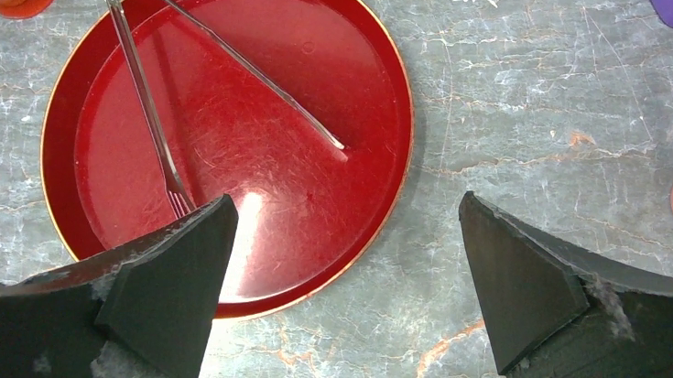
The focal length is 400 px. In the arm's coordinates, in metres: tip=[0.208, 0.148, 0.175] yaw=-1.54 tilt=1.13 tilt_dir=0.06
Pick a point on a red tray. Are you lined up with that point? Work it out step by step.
Red tray: pixel (314, 192)
Going straight down, the gripper lands at: (365, 231)
Error right in the image ≈ -0.041 m
Error up in the image ≈ 0.031 m
Image right, in the arm's axes = (cos(yaw), sin(yaw)) = (cos(-1.54), sin(-1.54)) = (0.031, -1.000)
Image up, in the arm's axes = (-sin(yaw), cos(yaw)) = (1.000, 0.031)
Move = error right * image right + error up * image up = -0.041 * (0.031, -1.000) + 0.031 * (1.000, 0.031) = (0.030, 0.042) m
Target = tip + move = (0.208, 0.148) + (0.030, 0.042) = (0.238, 0.190) m
Length of the move = sqrt(0.030^2 + 0.042^2) = 0.052 m
Lined up (within 0.02 m)? 0.052 >= 0.02, so no
